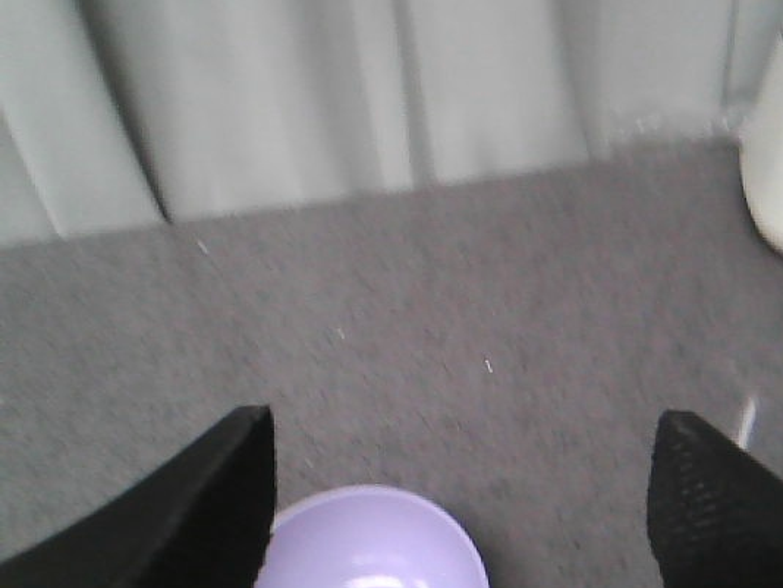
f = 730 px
**Question:** Should the arm shift up or down, in the image from its camera, to be aimed at the lilac bowl?
**Answer:** down

**Question:** Which way is the lilac bowl from the fingertips, left or right, and how far? Give it in millimetres. Roughly is fine.
**Answer:** 51 to the left

**Question:** What is the depth value of the lilac bowl? Give it in millimetres. Roughly is fine.
**Answer:** 413

